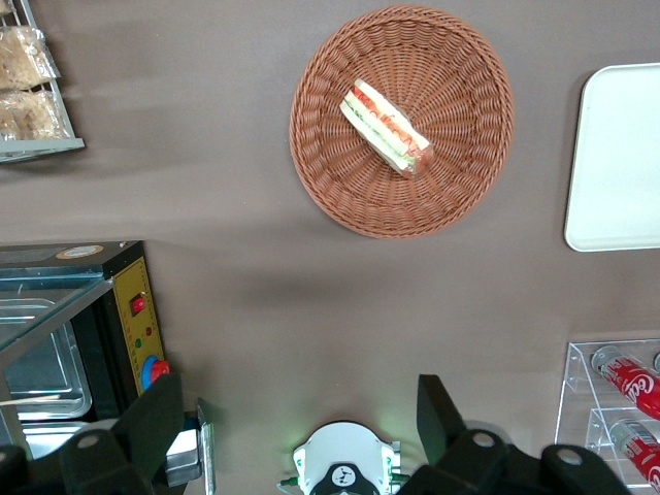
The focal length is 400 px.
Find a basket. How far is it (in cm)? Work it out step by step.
Position in the image: (453, 186)
Opposite edges: (290, 121), (513, 121)
Size in pixels = 513 − 290 = 223 px
Physical size ≈ 29.1 cm
Depth = focal length × physical size ÷ size in pixels = 400 × 29.1 ÷ 223 = 52.2 cm
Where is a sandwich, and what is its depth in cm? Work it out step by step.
Position in the image: (386, 129)
Opposite edges: (369, 142), (399, 112)
Size in pixels = √((399 − 369)² + (142 − 112)²) = 42 px
Physical size ≈ 5.1 cm
Depth = focal length × physical size ÷ size in pixels = 400 × 5.1 ÷ 42 = 48.6 cm
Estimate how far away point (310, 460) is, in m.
0.689
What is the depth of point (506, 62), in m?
0.548
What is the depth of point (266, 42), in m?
0.545
